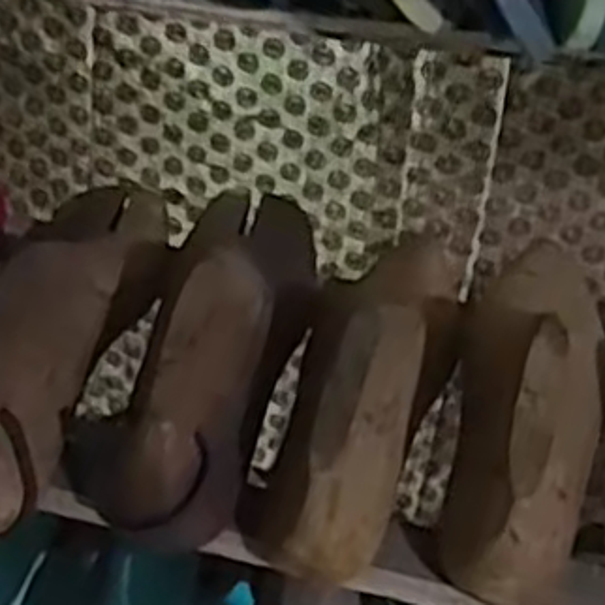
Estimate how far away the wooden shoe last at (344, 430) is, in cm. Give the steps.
Opposite edges: (414, 234), (316, 581)
Actual size: about 17.2 cm
Size in pixels = sqrt((414 - 316)^2 + (581 - 234)^2) = 361 px
Focal length: about 1100 px
Distance from the camera = focal length * actual size / size in pixels = 1100 * 17.2 / 361 = 52.4 cm
